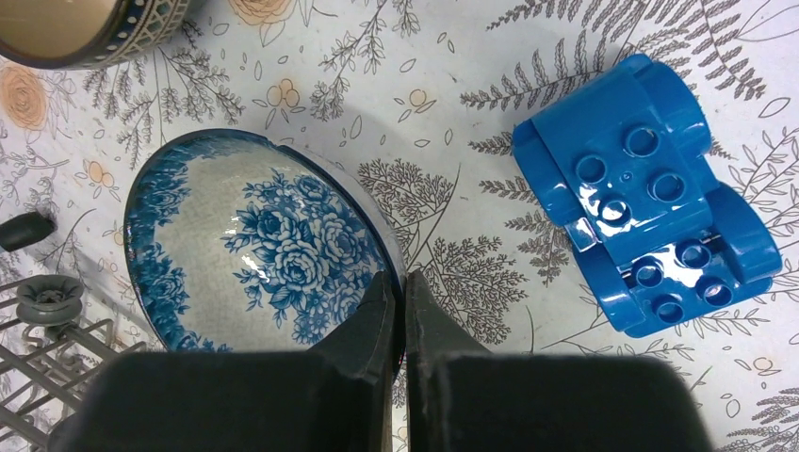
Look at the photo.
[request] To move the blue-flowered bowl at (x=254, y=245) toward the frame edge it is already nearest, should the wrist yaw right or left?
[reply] Right.
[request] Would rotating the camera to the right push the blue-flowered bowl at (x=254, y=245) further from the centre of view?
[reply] Yes.
